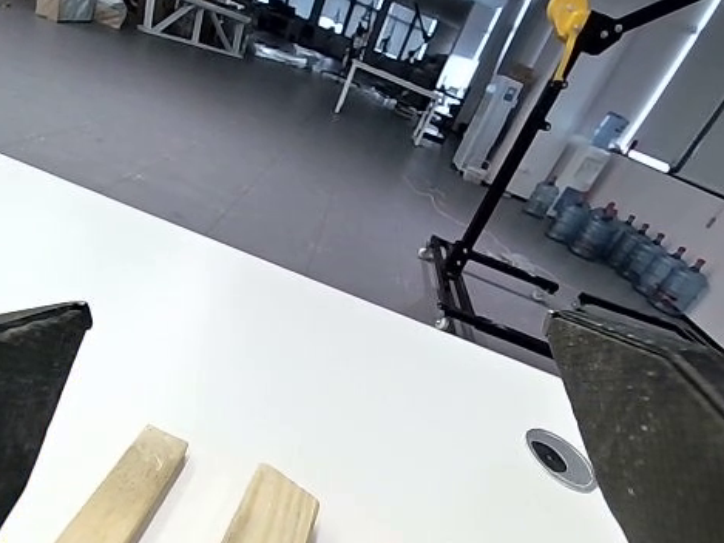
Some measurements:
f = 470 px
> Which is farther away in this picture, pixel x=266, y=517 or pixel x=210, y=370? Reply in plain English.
pixel x=210, y=370
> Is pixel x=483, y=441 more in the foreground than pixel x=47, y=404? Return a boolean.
false
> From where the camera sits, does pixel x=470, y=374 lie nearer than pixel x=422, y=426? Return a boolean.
false
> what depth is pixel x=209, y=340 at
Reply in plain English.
Roughly 0.333 metres from the viewpoint.
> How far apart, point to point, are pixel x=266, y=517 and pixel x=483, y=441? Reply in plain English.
Looks like 0.197 metres.
